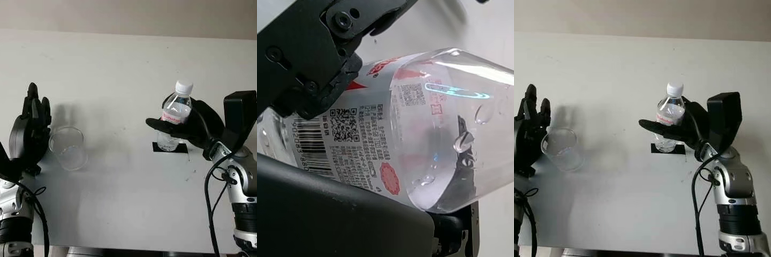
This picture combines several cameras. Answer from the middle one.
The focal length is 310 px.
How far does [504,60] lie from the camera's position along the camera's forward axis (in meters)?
0.513

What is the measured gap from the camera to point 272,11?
211mm

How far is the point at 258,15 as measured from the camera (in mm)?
205

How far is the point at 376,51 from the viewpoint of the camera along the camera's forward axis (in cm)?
27.6

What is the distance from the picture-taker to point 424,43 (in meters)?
0.338

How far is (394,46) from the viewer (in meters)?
0.296

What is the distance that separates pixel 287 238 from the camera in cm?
5.8

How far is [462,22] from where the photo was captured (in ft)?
1.355
